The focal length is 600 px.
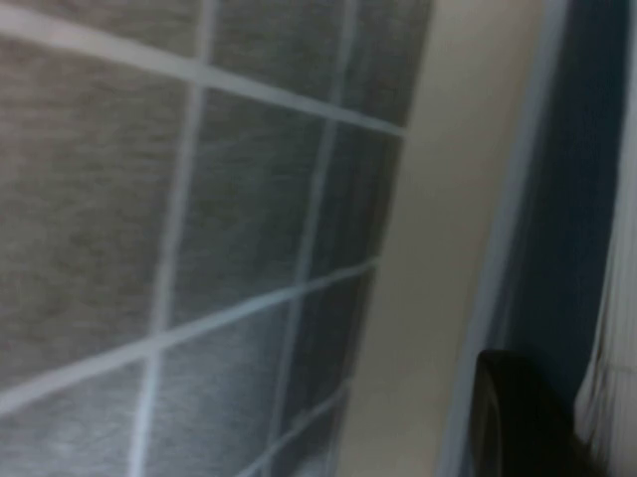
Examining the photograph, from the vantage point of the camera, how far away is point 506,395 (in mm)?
93

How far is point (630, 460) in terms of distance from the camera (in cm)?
9.5

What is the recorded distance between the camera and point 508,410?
0.288 feet

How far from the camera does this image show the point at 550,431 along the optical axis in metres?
0.083

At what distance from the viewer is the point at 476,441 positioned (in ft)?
0.354
